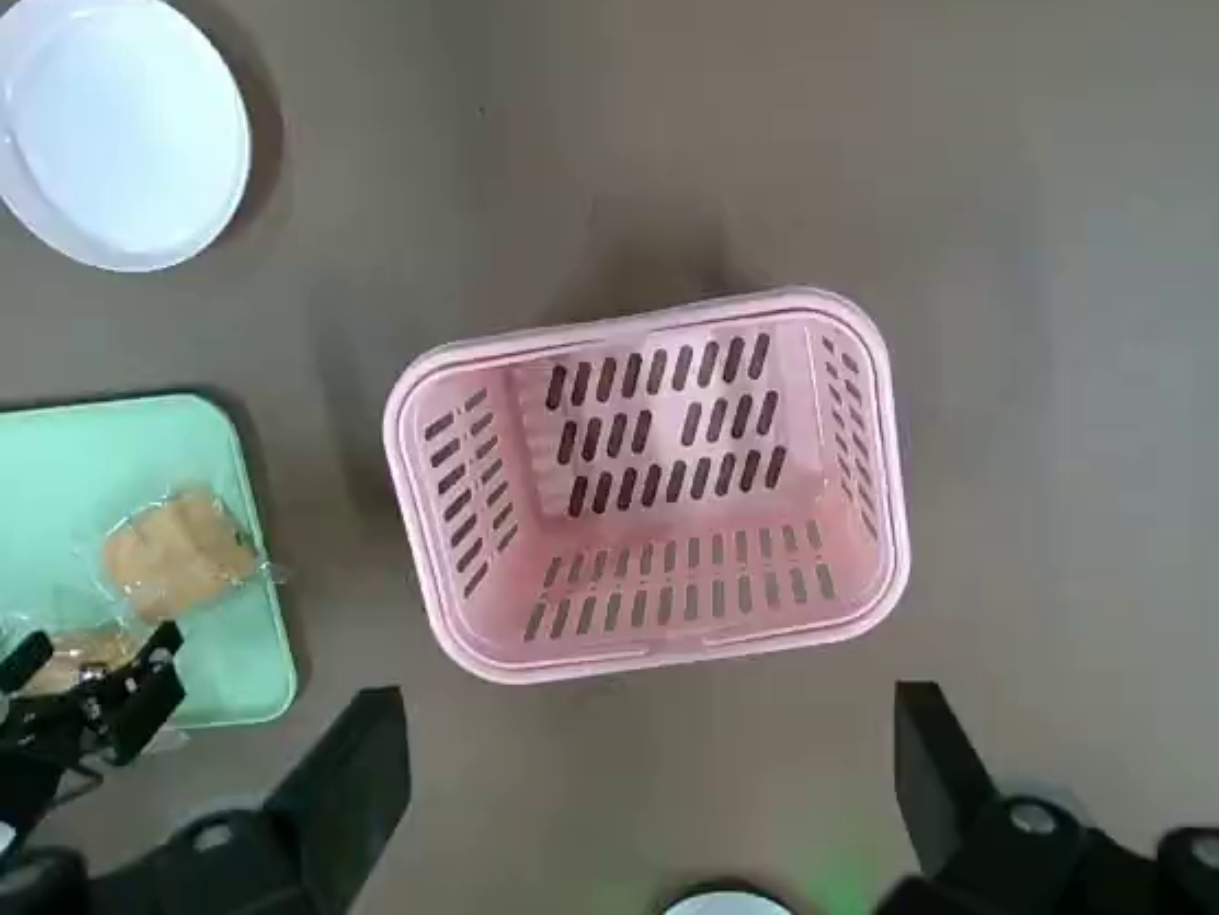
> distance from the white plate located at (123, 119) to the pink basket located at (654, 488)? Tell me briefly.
About 17.5 in, straight-line.
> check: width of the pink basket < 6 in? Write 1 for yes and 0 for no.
0
